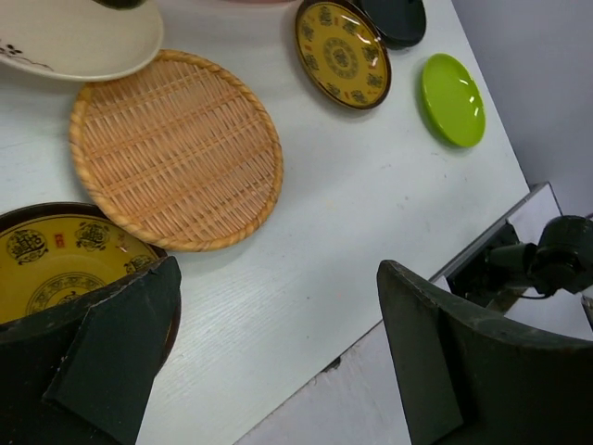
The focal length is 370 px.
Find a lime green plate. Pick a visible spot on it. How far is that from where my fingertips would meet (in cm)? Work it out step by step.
Where the fingertips would meet: pixel (276, 267), depth: about 14.9 cm
Lime green plate: pixel (451, 97), depth: about 56.9 cm
Ahead = object depth - fingertip depth = 56.9 - 14.9 = 42.0 cm
Right of the fingertips: about 26.1 cm
Down from the fingertips: about -21.9 cm
Distance = sqrt(ahead^2 + right^2 + down^2) = sqrt(42.0^2 + 26.1^2 + (-21.9)^2) = 54.1 cm
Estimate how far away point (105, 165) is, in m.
0.27
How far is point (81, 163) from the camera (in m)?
0.26
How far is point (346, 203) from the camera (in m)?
0.42
